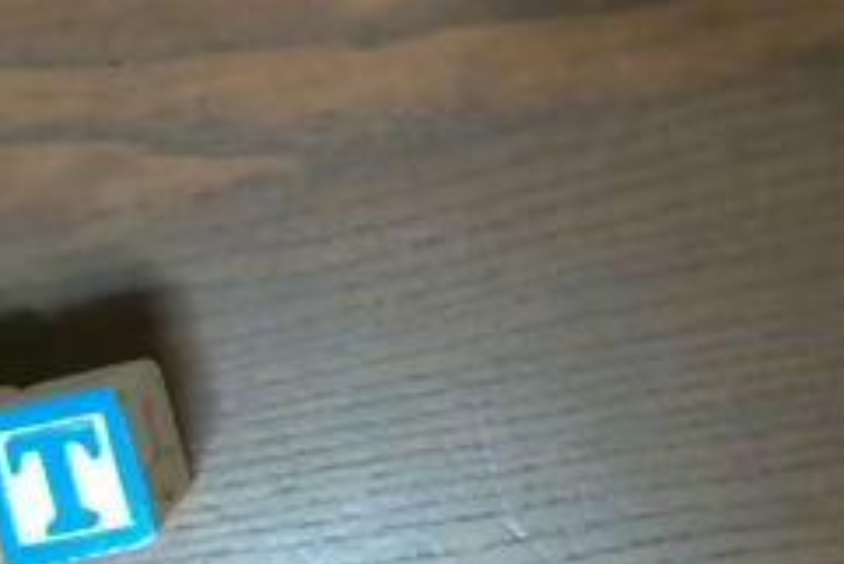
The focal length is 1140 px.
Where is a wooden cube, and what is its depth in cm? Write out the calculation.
Pixel: (78, 450)
Edges: (63, 384), (105, 554)
Apparent span = sqrt((105 - 63)^2 + (554 - 384)^2) = 175 px
True span: about 3.2 cm
Distance = focal length * true span / apparent span = 1140 * 3.2 / 175 = 20.8 cm
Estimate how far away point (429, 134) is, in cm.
22.3
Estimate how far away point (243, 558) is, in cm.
23.8
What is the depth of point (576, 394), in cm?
22.6
